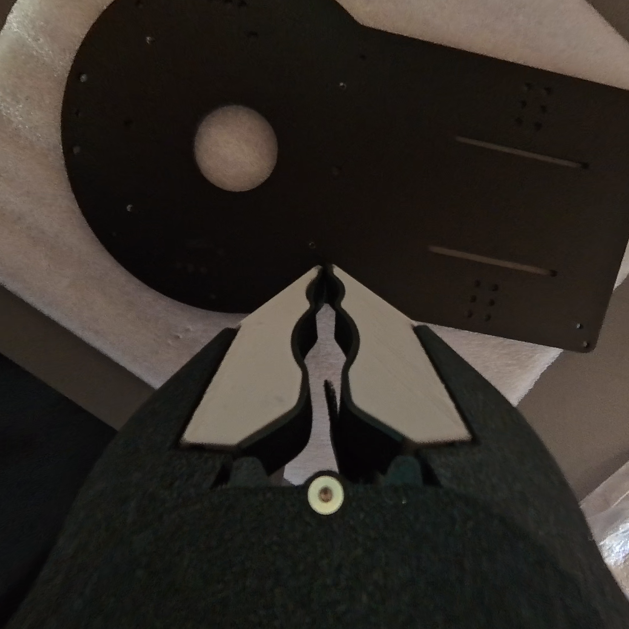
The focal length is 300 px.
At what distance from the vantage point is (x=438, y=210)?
0.148 metres

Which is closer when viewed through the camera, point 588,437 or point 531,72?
point 531,72

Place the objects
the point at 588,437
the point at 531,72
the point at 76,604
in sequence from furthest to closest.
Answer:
the point at 588,437 > the point at 531,72 > the point at 76,604

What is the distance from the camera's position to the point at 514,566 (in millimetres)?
44

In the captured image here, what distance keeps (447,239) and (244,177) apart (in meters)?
0.106

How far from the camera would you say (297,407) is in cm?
7.2

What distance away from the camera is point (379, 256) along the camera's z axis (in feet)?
0.499

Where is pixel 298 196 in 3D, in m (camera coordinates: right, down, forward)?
(-0.008, -0.059, 0.148)

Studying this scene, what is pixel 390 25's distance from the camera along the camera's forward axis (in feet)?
0.448

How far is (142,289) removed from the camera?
0.523 ft

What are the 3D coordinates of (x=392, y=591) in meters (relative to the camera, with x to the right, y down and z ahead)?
(0.011, 0.037, 0.043)

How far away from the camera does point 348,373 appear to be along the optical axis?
0.079 m

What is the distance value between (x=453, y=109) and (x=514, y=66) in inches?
1.39

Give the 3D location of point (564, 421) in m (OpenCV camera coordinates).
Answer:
(0.143, 0.061, 0.170)

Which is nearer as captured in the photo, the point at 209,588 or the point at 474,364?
the point at 209,588

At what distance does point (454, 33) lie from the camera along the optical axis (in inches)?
5.38

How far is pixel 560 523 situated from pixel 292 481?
0.487ft

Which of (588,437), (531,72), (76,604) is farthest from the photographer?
(588,437)

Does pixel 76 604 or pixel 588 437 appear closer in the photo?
pixel 76 604

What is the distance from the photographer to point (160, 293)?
0.523 feet

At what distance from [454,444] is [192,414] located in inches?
2.27

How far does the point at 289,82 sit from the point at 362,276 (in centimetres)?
9.9

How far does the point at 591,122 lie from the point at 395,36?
0.343 feet
